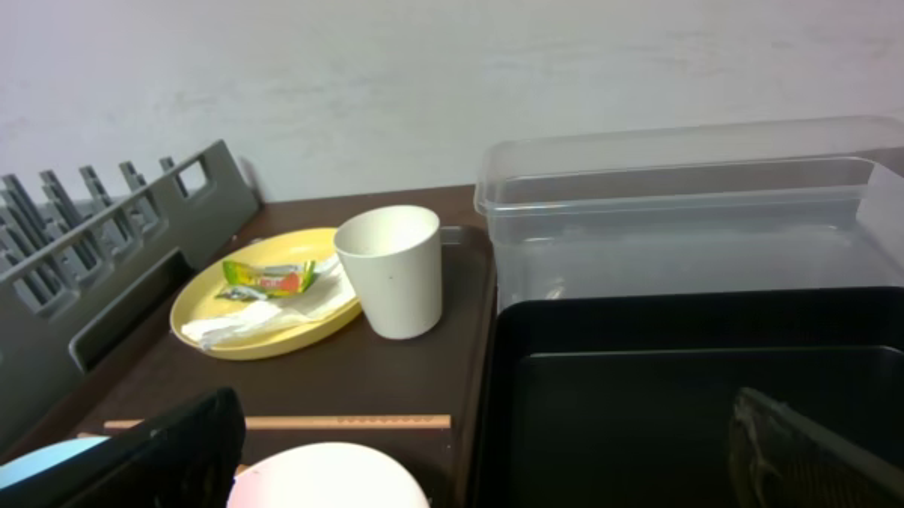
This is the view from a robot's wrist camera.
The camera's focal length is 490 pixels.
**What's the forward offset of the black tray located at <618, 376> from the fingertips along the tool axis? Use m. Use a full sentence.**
Looking down the gripper's axis, the fingertips are behind the black tray located at <618, 376> by 0.18 meters.

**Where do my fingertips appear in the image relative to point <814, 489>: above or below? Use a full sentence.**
The fingertips appear above point <814, 489> in the image.

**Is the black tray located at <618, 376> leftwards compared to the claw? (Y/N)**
N

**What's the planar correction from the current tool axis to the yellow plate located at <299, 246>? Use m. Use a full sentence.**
To line the gripper up with the yellow plate located at <299, 246> in its own frame, it should move 0.19 meters left and 0.13 meters down.

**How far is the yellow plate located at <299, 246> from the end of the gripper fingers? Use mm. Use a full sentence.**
The yellow plate located at <299, 246> sits 447 millimeters from the gripper's fingertips.

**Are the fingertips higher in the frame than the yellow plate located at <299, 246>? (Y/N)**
N.

